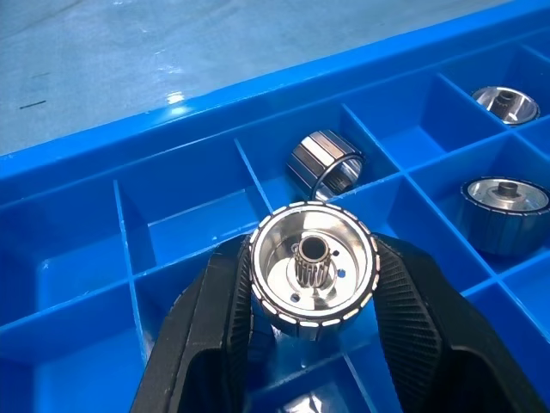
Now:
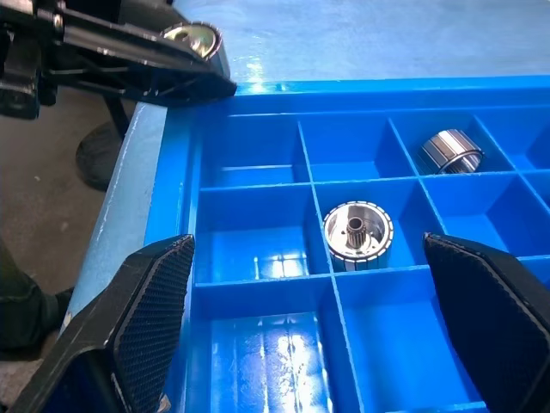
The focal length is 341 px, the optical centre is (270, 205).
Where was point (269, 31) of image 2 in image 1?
[131, 50]
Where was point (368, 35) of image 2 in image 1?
[249, 29]
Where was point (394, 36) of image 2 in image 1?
[279, 23]
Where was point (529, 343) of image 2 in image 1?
on the gripper
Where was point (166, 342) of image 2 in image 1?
on the gripper
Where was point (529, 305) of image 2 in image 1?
on the gripper
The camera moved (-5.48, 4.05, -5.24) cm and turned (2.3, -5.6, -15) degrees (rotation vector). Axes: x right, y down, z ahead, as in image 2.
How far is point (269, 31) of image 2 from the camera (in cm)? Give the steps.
In image 1: (131, 50)
Lens distortion: small
Corrected for the turn = (131, 50) rotated by (-2.3, 5.6, 15) degrees = (211, 45)
Shift in x = 211 - 269 = -58 px
Pixels from centre = 211 - 270 = -59 px
Depth = (focal length * move right - pixels from centre * move ahead) / shift = (341 * (-5.48) - (-59) * (-5.24)) / (-58) = (-1868.68 - 309.16) / (-58) = -2177.84 / (-58) = 37.5 cm
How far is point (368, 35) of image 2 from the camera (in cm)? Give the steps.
In image 1: (249, 29)
Lens distortion: small
Corrected for the turn = (249, 29) rotated by (-2.3, 5.6, 15) degrees = (326, 50)
Shift in x = 326 - 368 = -42 px
Pixels from centre = 326 - 270 = 56 px
Depth = (focal length * move right - pixels from centre * move ahead) / shift = (341 * (-5.48) - 56 * (-5.24)) / (-42) = (-1868.68 - (-293.44)) / (-42) = -1575.24 / (-42) = 37.5 cm
